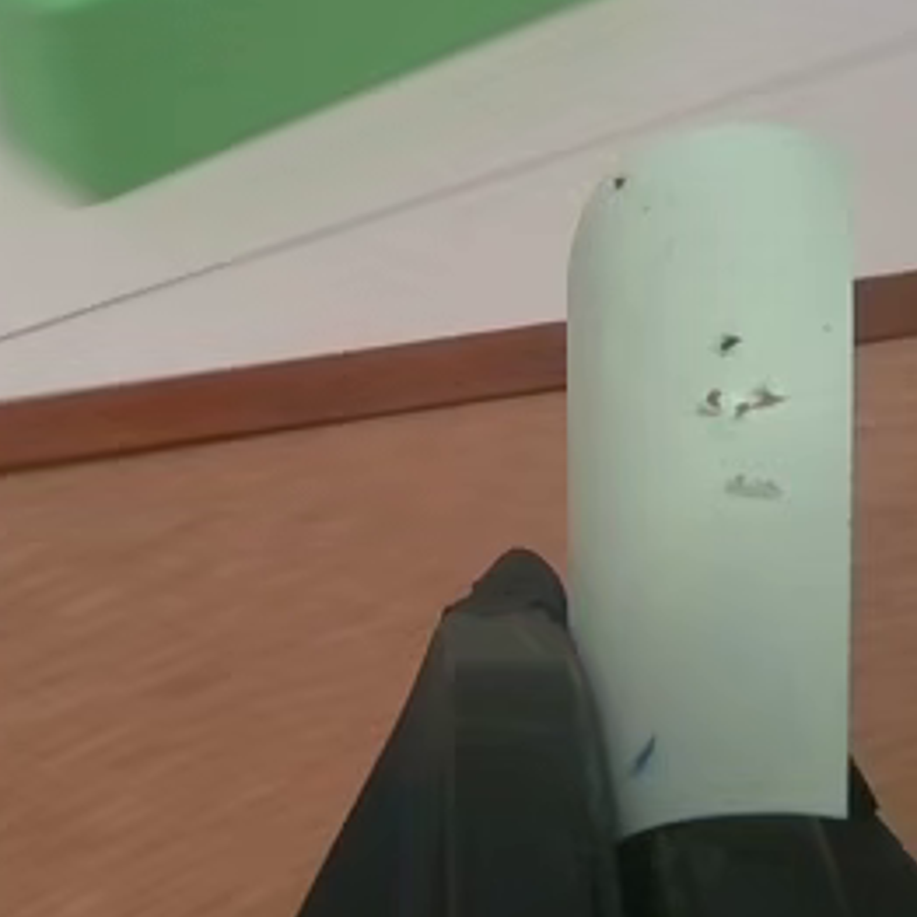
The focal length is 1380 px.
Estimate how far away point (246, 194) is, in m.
0.323
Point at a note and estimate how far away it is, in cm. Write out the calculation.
Pixel: (715, 491)
Edges: (568, 479), (852, 479)
Span in the image = 852 − 568 = 284 px
Actual span ≈ 1.6 cm
Depth = focal length × actual span / span in the image = 1380 × 1.6 / 284 = 7.8 cm
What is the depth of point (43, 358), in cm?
27.3
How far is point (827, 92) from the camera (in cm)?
36.4
